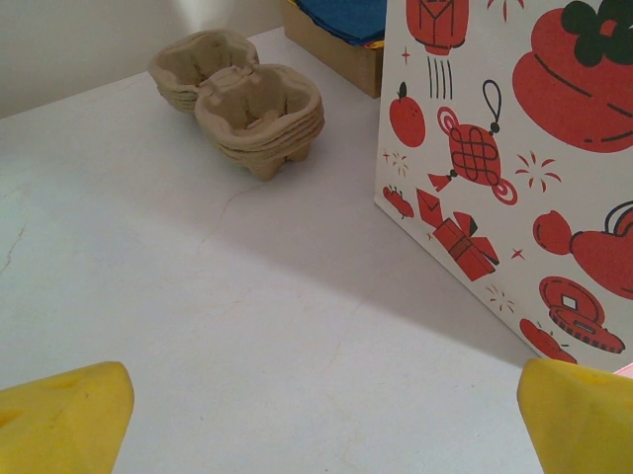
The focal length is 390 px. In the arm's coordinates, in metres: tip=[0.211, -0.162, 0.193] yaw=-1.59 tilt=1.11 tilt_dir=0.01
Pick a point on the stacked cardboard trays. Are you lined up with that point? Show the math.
Stacked cardboard trays: pixel (247, 109)
Spot straight below the gripper: (345, 473)
Error right in the picture ≈ -0.081 m
Error up in the picture ≈ 0.313 m
Picture right, in the arm's axes = (cos(yaw), sin(yaw)) = (cos(-1.59), sin(-1.59)) = (-0.019, -1.000)
Picture up, in the arm's axes = (-sin(yaw), cos(yaw)) = (1.000, -0.019)
Move = error right × picture right + error up × picture up = -0.081 × (-0.019, -1.000) + 0.313 × (1.000, -0.019) = (0.315, 0.075) m
New position = tip + move = (0.211, -0.162) + (0.315, 0.075) = (0.526, -0.087) m
Distance to move = √(0.315² + 0.075²) = 0.324 m
Lined up (within 0.02 m)? 0.324 ≥ 0.02, so no
